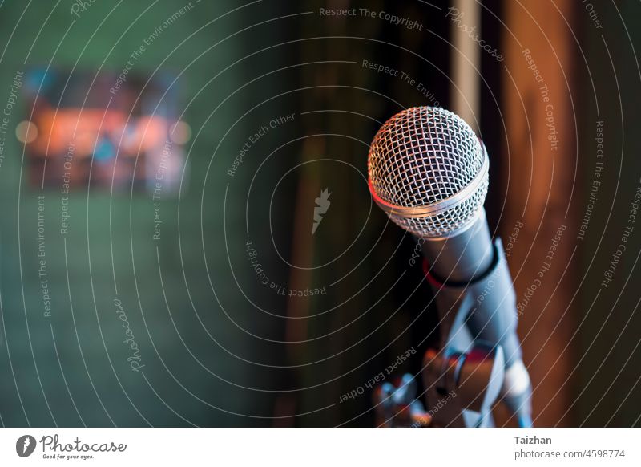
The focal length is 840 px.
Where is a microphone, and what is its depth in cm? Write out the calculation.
Pixel: (452, 229)
Opposite edges: (404, 111), (529, 424)
Apparent size = sqrt((529 - 404)**2 + (424 - 111)**2) = 337 px
Real size ~ 13.8 cm
Depth = focal length * real size / apparent size = 840 * 13.8 / 337 = 34.4 cm
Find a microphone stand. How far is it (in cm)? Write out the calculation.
Pixel: (465, 356)
Opposite edges: (433, 425), (501, 244)
Apparent size = sqrt((501 - 433)**2 + (425 - 244)**2) = 193 px
Real size ~ 8.6 cm
Depth = focal length * real size / apparent size = 840 * 8.6 / 193 = 37.4 cm
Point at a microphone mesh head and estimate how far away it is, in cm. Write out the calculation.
Pixel: (429, 171)
Opposite edges: (405, 110), (454, 233)
Apparent size = sqrt((454 - 405)**2 + (233 - 110)**2) = 132 px
Real size ~ 5.4 cm
Depth = focal length * real size / apparent size = 840 * 5.4 / 132 = 34.4 cm
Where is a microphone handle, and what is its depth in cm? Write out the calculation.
Pixel: (484, 301)
Opposite edges: (457, 235), (530, 424)
Apparent size = sqrt((530 - 457)**2 + (424 - 235)**2) = 203 px
Real size ~ 8.6 cm
Depth = focal length * real size / apparent size = 840 * 8.6 / 203 = 35.6 cm
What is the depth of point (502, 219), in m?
0.517
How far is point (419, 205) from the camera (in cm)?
33.4
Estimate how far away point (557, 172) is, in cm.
50.0
